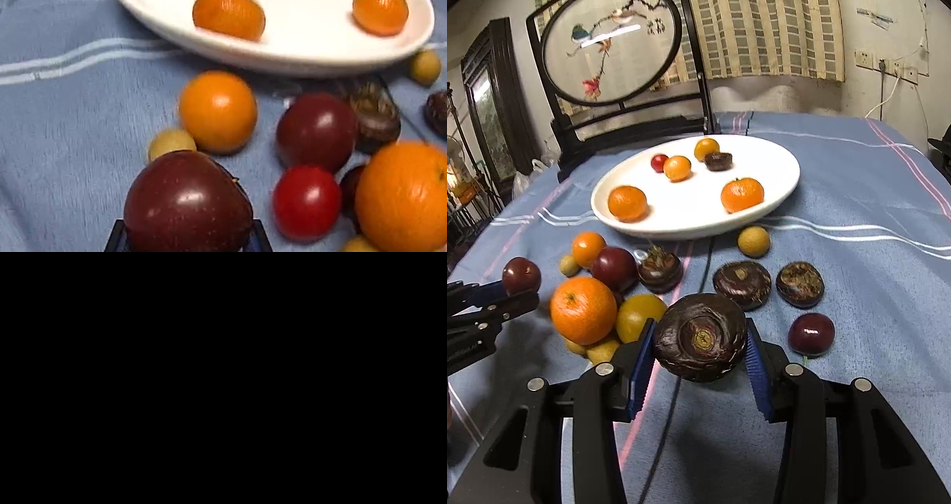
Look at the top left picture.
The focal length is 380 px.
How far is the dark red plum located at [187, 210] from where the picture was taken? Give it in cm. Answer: I'd estimate 9.7 centimeters.
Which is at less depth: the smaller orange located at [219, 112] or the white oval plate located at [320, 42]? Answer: The smaller orange is the nearer one.
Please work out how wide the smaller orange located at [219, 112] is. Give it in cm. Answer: Close to 3.6 centimeters.
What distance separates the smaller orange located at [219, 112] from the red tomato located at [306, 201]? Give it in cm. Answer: ~5.6 centimeters
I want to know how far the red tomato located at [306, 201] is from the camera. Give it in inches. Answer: 5.6 inches, roughly.
